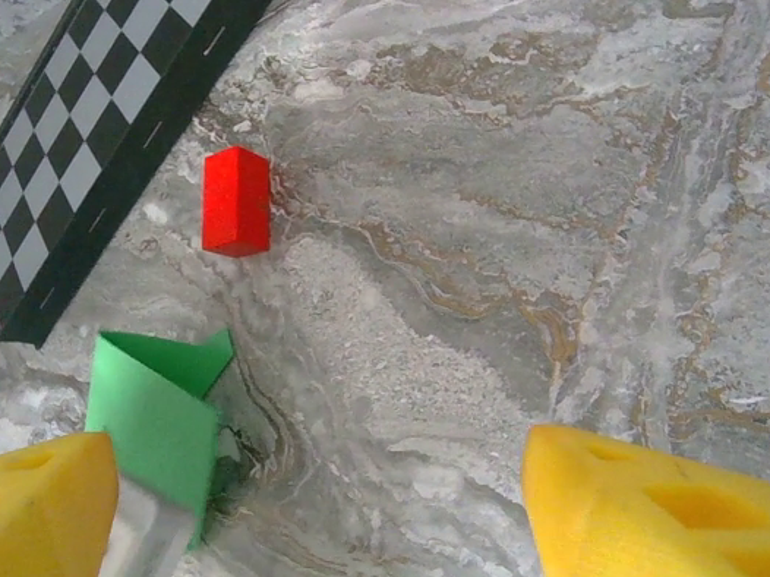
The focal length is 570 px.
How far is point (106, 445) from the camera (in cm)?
9.0
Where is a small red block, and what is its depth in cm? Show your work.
Position in the image: (234, 224)
Edge pixels: (204, 202), (270, 202)
Size in pixels = 270 − 204 = 66 px
Physical size ≈ 4.0 cm
Depth = focal length × physical size ÷ size in pixels = 570 × 4.0 ÷ 66 = 34.5 cm
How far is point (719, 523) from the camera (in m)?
0.070
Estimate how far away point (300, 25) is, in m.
0.372
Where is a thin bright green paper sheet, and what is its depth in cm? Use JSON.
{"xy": [170, 448], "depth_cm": 27.0}
